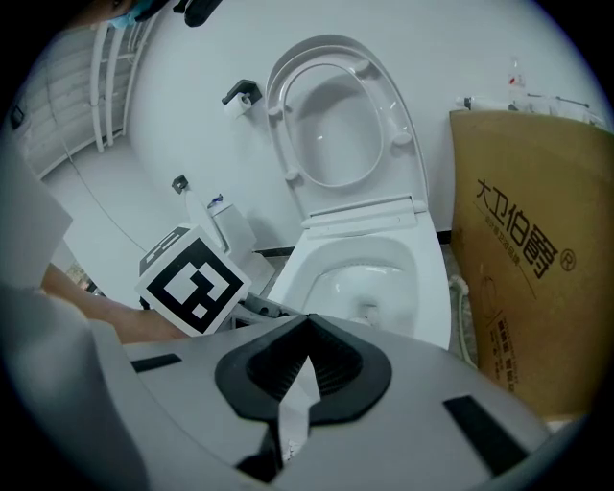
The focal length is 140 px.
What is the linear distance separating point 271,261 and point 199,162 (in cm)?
105.6

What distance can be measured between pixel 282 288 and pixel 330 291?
182mm

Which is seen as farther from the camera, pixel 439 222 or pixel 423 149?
pixel 439 222

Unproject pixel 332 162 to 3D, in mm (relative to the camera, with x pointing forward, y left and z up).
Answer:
(390, -67, 240)

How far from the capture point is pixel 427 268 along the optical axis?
209 mm

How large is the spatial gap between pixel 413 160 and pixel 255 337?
41.3 centimetres

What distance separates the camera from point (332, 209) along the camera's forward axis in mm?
428

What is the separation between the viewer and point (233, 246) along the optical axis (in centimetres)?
83.2

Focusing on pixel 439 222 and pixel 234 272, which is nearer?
pixel 234 272

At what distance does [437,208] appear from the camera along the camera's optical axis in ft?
1.88

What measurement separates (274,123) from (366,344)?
0.51 meters

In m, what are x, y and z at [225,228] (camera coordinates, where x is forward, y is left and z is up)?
(0.794, 0.501, 0.092)

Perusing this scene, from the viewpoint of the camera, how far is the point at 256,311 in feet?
0.53

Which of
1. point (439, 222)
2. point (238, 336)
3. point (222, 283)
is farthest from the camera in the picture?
point (439, 222)

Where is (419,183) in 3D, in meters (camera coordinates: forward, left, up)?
(0.283, -0.264, 0.145)

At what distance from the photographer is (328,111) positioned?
0.32 metres

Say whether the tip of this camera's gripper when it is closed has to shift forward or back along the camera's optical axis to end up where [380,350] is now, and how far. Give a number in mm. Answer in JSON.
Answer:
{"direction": "back", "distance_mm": 54}

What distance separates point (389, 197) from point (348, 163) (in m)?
0.15

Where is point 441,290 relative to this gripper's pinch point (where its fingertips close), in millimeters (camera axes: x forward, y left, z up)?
(62, -207, -17)

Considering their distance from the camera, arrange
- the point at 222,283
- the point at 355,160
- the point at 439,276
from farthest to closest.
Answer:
the point at 355,160 > the point at 439,276 > the point at 222,283

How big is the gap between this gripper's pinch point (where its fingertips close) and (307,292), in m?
0.28

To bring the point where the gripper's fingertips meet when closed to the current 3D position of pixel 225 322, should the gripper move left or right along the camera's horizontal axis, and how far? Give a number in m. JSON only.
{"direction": "left", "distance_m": 0.058}

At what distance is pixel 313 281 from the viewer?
0.40m

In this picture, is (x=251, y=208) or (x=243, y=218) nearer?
(x=243, y=218)

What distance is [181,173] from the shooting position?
1055 mm

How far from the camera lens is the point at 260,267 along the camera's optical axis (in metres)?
1.06

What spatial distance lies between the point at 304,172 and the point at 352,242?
238mm
